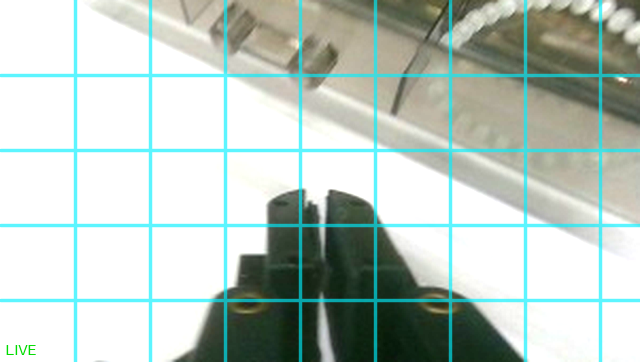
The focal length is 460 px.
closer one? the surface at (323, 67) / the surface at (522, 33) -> The surface at (323, 67)
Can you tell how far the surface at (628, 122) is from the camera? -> 10.2cm
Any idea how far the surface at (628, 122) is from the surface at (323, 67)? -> 6.7cm
